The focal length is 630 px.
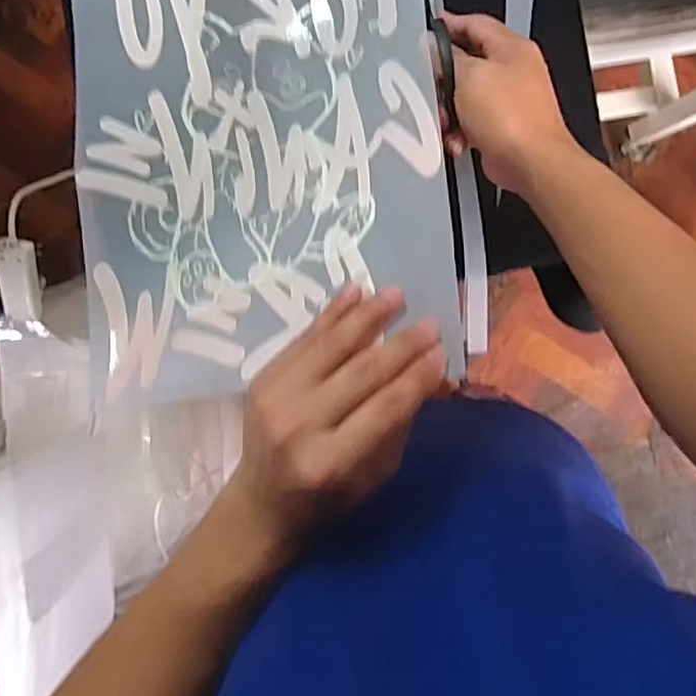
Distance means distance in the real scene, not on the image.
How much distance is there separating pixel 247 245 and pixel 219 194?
2.21 inches

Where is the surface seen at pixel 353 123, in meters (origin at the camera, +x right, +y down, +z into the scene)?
(0.002, -0.163, 0.423)

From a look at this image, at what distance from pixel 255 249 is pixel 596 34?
403 millimetres

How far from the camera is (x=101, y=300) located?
47.5 centimetres

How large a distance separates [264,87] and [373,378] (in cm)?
27.3

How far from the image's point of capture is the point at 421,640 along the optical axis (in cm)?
35.0

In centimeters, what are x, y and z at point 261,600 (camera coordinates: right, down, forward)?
(-4.9, 12.7, 35.5)

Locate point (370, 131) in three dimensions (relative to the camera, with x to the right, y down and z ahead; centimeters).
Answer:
(1.3, -15.4, 41.5)

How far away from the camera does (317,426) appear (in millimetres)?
309

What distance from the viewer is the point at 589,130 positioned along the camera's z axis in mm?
479

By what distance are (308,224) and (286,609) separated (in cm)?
22.6

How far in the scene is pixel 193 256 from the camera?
458 mm

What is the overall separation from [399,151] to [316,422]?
189 mm

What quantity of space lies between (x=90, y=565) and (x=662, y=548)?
112.0 cm

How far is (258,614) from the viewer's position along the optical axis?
1.159 feet

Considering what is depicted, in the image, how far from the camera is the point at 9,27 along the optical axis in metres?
1.395

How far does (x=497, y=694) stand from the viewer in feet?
1.111

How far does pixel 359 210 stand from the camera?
0.397 metres
